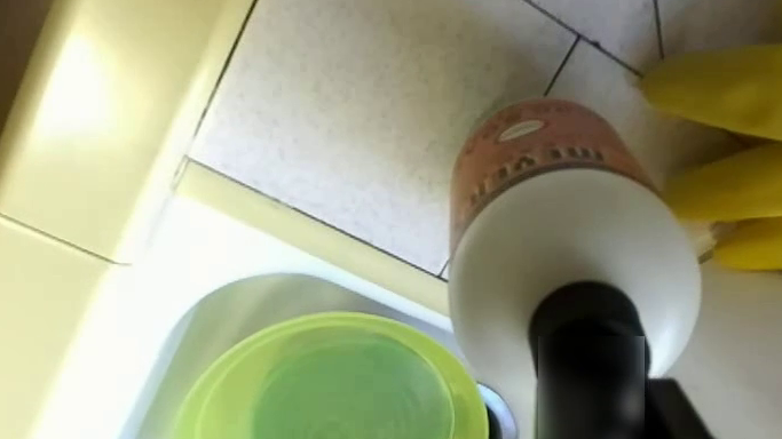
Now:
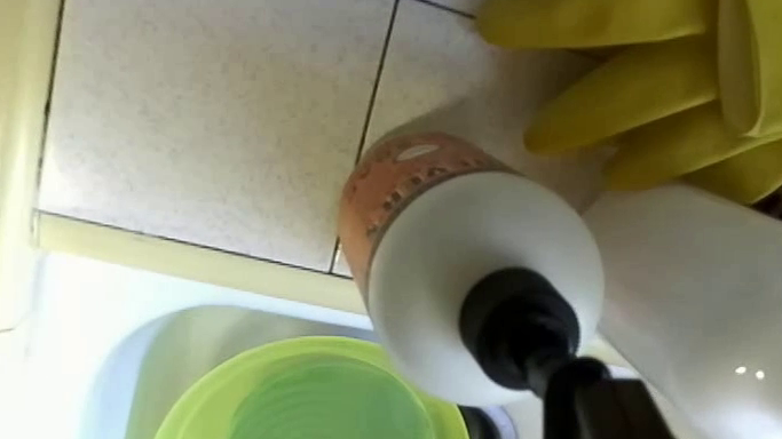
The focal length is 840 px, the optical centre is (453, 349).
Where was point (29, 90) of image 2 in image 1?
[218, 42]
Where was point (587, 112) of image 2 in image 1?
[725, 192]
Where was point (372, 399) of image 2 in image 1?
[405, 384]
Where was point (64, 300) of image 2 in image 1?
[179, 243]
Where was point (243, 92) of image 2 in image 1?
[411, 92]
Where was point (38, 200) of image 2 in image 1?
[191, 148]
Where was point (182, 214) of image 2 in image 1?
[321, 192]
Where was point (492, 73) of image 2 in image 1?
[641, 130]
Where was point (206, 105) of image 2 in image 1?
[374, 96]
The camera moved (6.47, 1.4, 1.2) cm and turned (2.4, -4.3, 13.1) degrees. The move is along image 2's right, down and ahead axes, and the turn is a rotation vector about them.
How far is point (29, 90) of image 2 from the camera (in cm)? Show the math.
Match in image 1: (218, 42)
Lens distortion: small
With the camera's turn undone = (218, 42) rotated by (-2.4, 4.3, -13.1) degrees = (230, 139)
Parallax in x = 230 - 29 = 201 px
Pixels from centre = 230 - 453 = -223 px
Depth = (focal length * move right - pixels from centre * move ahead) / parallax = (840 * 6.47 - (-223) * 1.2) / 201 = (5434.8 - (-267.6)) / 201 = 5702.4 / 201 = 28.4 cm
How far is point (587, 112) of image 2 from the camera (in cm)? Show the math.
Match in image 1: (725, 192)
Lens distortion: small
With the camera's turn undone = (725, 192) rotated by (-2.4, 4.3, -13.1) degrees = (753, 159)
Parallax in x = 753 - 587 = 166 px
Pixels from centre = 753 - 453 = 300 px
Depth = (focal length * move right - pixels from centre * move ahead) / parallax = (840 * 6.47 - 300 * 1.2) / 166 = (5434.8 - 360) / 166 = 5074.8 / 166 = 30.6 cm
